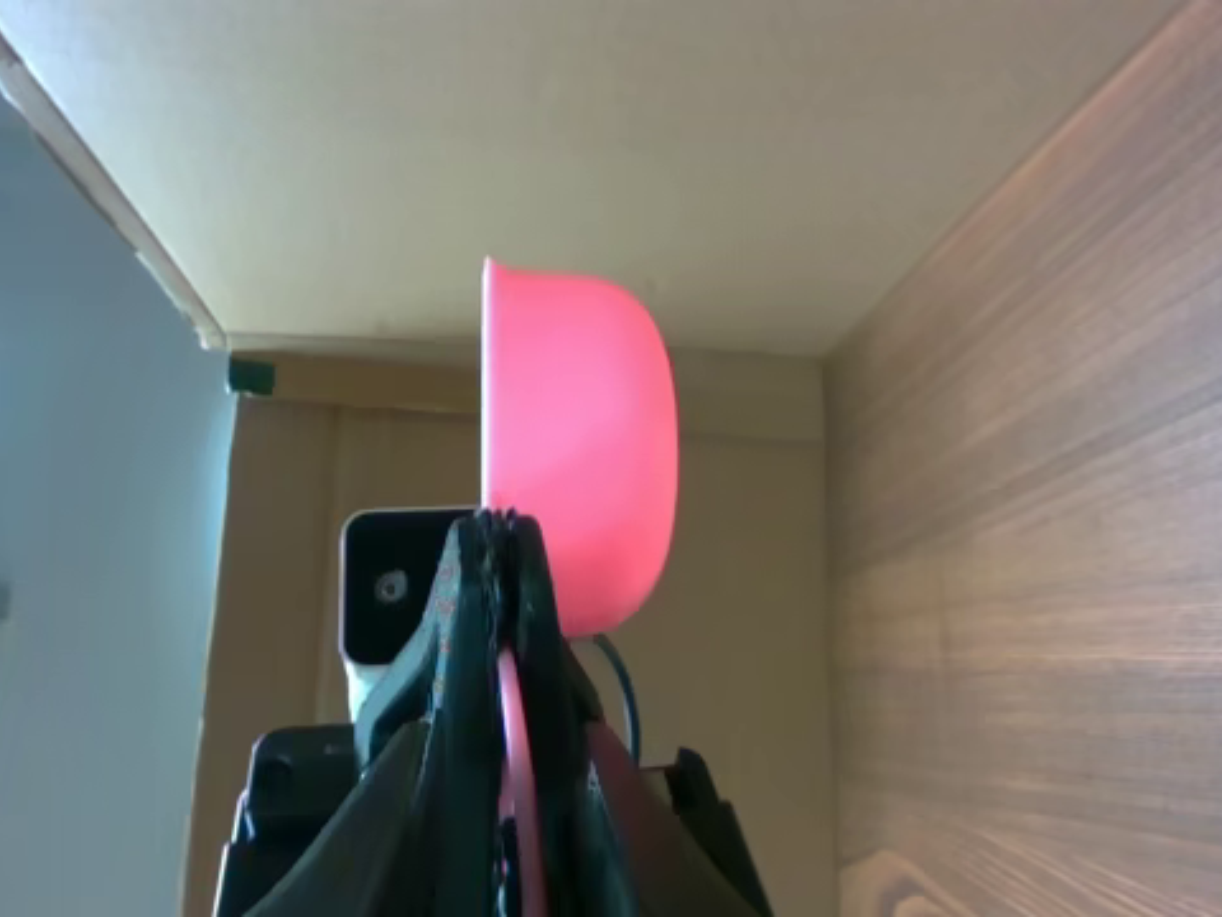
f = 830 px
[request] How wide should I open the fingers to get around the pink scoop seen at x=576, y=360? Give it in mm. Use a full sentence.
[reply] Width-wise, the pink scoop seen at x=576, y=360 comes in at 34 mm.
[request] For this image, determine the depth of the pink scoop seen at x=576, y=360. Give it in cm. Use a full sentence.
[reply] The z-distance from the camera to the pink scoop seen at x=576, y=360 is 14.9 cm.
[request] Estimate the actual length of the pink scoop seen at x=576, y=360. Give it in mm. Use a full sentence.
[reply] The true length of the pink scoop seen at x=576, y=360, not its pixel size, is 68 mm.
